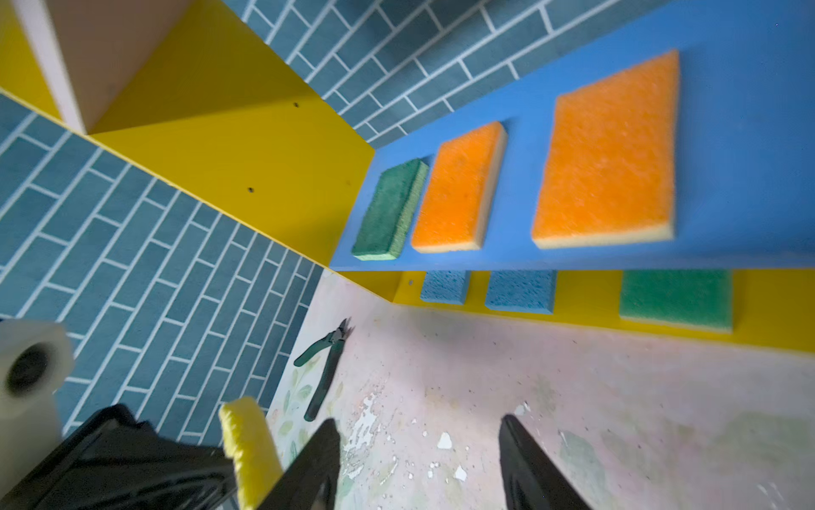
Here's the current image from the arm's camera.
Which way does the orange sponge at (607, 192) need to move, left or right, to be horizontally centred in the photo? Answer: Left
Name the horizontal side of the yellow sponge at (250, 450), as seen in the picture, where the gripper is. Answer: Right
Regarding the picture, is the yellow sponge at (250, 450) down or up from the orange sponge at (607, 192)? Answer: Down
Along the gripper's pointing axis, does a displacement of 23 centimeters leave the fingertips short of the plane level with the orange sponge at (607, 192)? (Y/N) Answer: N
